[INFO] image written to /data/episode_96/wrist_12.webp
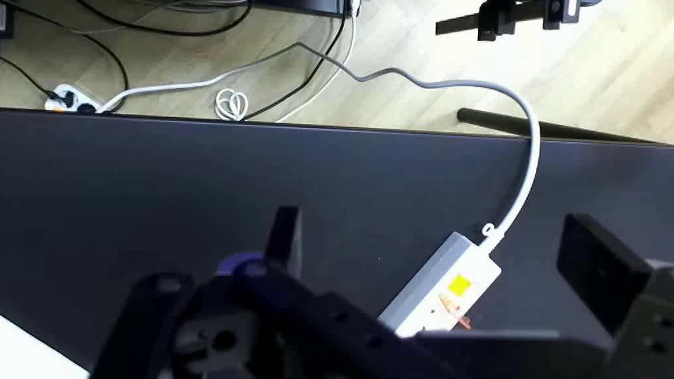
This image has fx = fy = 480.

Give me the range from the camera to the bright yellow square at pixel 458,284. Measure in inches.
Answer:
18.9
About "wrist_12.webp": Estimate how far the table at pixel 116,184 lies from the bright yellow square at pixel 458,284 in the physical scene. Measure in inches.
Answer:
13.0
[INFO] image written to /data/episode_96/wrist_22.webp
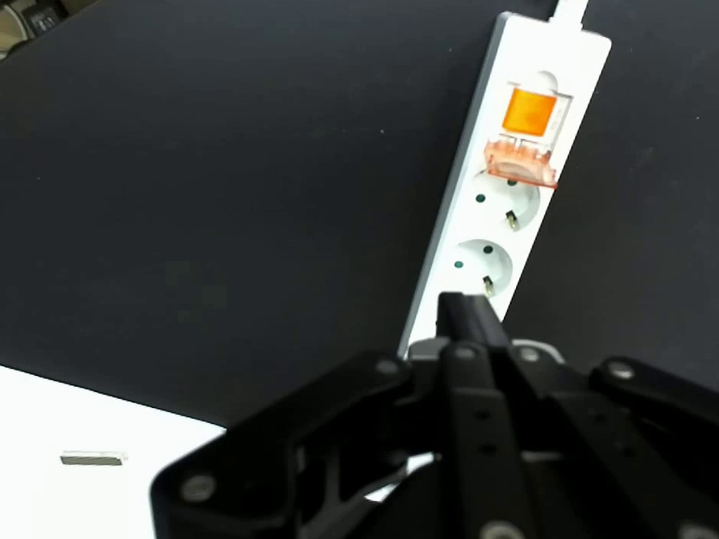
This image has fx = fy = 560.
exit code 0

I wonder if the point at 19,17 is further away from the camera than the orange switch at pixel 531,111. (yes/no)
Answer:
Yes
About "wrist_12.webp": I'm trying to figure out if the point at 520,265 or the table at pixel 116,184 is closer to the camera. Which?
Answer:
table at pixel 116,184
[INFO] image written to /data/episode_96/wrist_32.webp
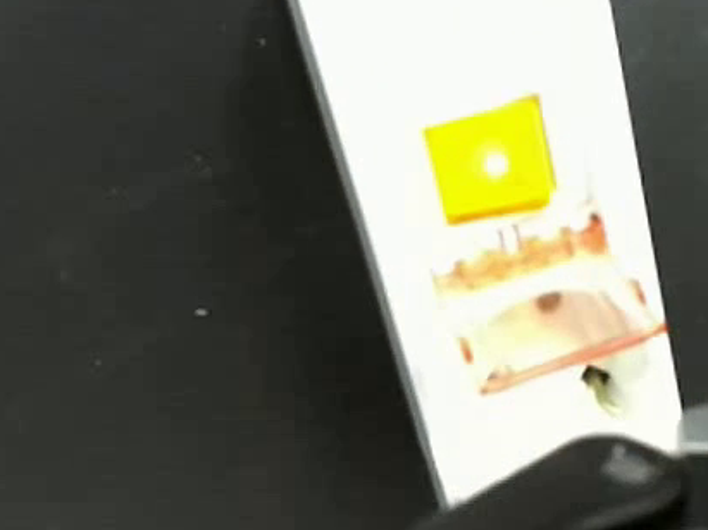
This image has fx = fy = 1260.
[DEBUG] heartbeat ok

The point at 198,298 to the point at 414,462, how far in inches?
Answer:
2.5
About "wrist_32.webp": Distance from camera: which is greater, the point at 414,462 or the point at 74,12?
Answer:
point at 414,462
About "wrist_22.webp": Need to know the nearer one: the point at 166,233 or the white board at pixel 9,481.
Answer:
point at 166,233
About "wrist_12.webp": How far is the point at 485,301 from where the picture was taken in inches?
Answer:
21.3
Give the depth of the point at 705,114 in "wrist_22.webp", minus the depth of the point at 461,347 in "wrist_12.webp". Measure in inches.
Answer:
8.2
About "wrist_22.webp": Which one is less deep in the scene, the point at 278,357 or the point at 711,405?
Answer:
point at 711,405
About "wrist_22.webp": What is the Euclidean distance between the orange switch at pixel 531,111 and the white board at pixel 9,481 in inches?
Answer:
19.6
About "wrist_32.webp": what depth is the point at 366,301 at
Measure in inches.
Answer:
10.5
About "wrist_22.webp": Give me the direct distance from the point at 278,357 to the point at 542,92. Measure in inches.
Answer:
9.7
